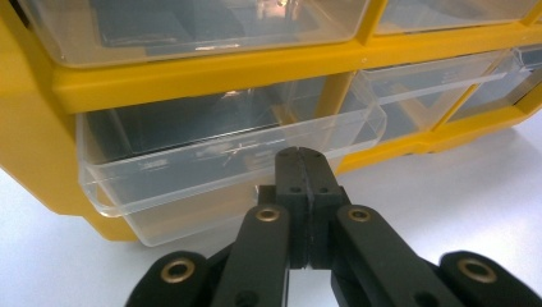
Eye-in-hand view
How distant is the spot at pixel x=488, y=145 from the spot at pixel x=509, y=160? Report lengths in millimetres.
Answer: 22 millimeters.
depth of the spot at pixel x=398, y=120
(a) 392 millimeters
(b) 209 millimeters
(c) 59 millimeters
(d) 111 millimeters
Answer: b
What's the camera depth reading for the spot at pixel x=14, y=45?
(a) 69 millimeters
(b) 42 millimeters
Answer: a
Order the spot at pixel x=79, y=59 and the spot at pixel x=509, y=160 by distance to the camera: which is closest?
(a) the spot at pixel x=509, y=160
(b) the spot at pixel x=79, y=59
Answer: b
Which one is farther, camera-wise: the spot at pixel x=317, y=159 or the spot at pixel x=488, y=145?
(a) the spot at pixel x=488, y=145
(b) the spot at pixel x=317, y=159
Answer: a
